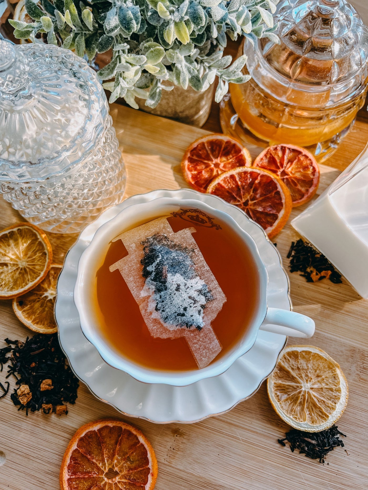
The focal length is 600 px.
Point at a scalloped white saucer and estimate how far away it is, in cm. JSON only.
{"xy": [169, 395], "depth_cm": 35.9}
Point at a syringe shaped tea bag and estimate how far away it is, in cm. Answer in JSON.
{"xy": [173, 285], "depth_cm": 34.4}
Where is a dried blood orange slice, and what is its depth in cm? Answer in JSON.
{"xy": [256, 196], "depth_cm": 41.2}
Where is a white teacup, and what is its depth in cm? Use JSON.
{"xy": [226, 360], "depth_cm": 32.1}
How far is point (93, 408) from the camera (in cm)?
39.3
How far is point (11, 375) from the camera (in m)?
0.40
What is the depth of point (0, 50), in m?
0.31
